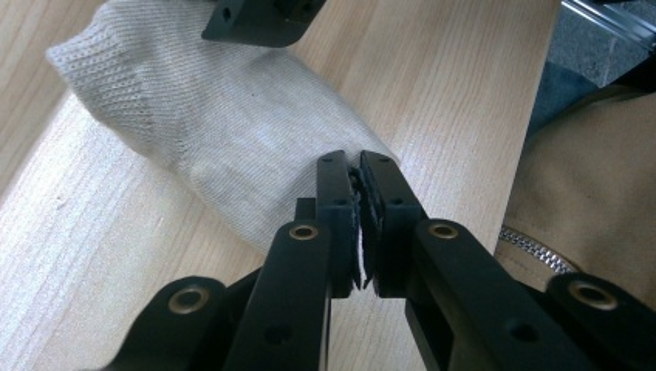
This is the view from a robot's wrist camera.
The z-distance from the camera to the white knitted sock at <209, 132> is 0.086 meters.
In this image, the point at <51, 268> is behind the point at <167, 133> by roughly 0.021 meters.
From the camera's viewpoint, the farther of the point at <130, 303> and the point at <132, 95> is the point at <130, 303>.
